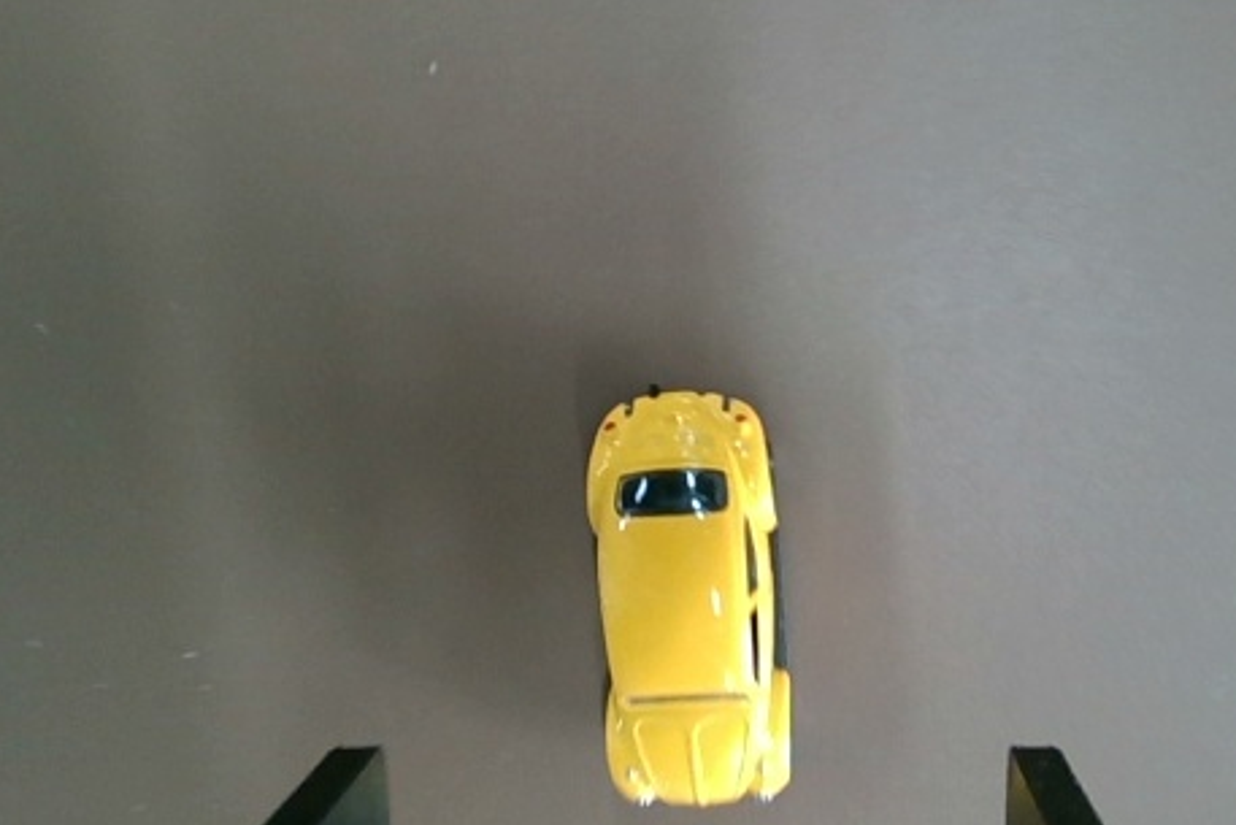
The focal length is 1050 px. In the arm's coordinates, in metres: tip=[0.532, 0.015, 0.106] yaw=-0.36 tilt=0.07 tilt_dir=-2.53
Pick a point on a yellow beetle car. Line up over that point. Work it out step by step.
Yellow beetle car: at (682, 488)
Going straight down, the gripper lands at: (734, 594)
Gap right in the image ~ -0.011 m
Gap up in the image ~ 0.025 m
Image right, in the arm's axes = (cos(yaw), sin(yaw)) = (cos(-0.36), sin(-0.36)) = (0.936, -0.352)
Image up, in the arm's axes = (-sin(yaw), cos(yaw)) = (0.352, 0.936)
Move = gap right * image right + gap up * image up = -0.011 * (0.936, -0.352) + 0.025 * (0.352, 0.936) = (-0.001, 0.027) m
Goal = tip + move = (0.532, 0.015) + (-0.001, 0.027) = (0.531, 0.042) m
Length of the move = sqrt((-0.001)**2 + 0.027**2) = 0.027 m
Lined up before moving (within 0.02 m)? 0.027 >= 0.02, so no
